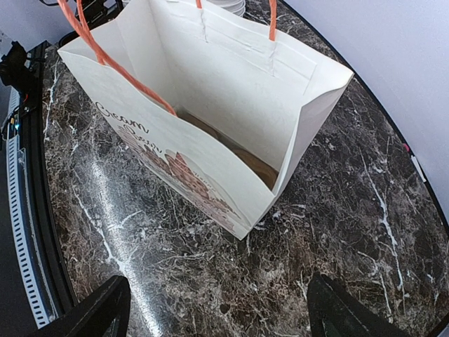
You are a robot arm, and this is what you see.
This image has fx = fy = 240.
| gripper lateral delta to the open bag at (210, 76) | left 0.010 meters |
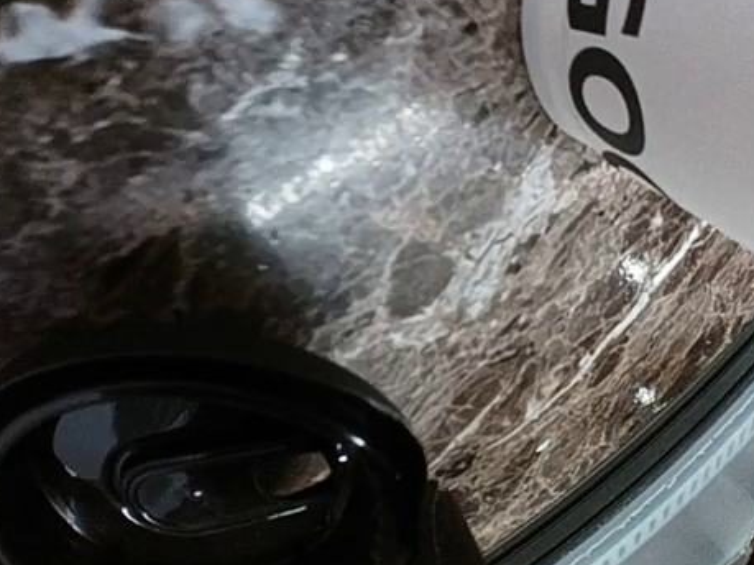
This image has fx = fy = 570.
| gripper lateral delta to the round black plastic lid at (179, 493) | left 0.046 meters |
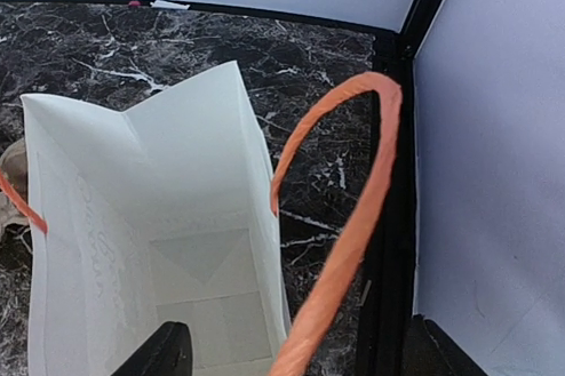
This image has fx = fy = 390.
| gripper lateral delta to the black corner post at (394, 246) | right 0.108 meters |
